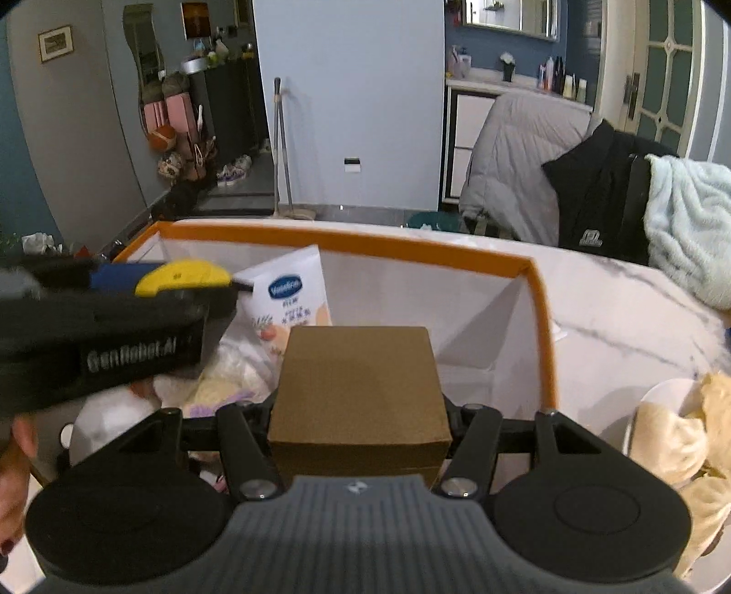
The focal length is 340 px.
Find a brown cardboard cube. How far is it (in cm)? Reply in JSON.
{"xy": [359, 407], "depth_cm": 9.8}
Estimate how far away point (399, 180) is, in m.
1.71
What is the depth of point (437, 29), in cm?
111.2
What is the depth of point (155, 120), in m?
1.97
